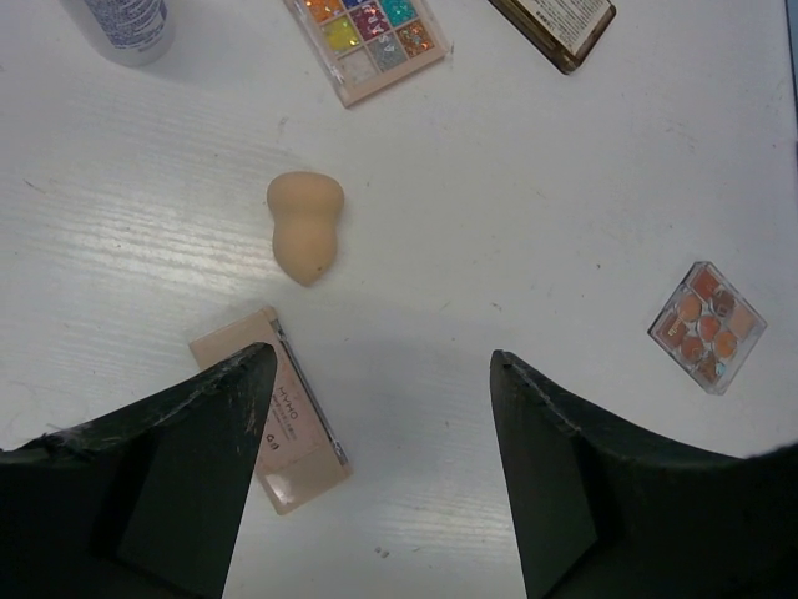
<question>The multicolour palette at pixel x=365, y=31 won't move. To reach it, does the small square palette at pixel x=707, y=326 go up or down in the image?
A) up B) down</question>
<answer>A</answer>
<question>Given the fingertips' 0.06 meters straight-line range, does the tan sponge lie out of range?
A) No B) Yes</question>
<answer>B</answer>
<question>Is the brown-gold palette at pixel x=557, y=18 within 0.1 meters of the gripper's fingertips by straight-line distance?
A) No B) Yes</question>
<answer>A</answer>
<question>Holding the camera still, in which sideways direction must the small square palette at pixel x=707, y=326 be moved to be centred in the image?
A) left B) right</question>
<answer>A</answer>
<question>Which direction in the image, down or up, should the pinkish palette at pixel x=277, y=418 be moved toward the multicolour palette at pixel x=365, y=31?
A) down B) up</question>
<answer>B</answer>
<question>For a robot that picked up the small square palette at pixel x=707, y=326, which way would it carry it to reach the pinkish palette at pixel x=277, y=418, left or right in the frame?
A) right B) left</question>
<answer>B</answer>
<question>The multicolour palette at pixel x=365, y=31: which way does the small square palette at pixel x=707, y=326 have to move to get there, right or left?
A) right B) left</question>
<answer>B</answer>
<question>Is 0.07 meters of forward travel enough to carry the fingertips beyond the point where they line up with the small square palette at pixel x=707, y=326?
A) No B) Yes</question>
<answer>A</answer>
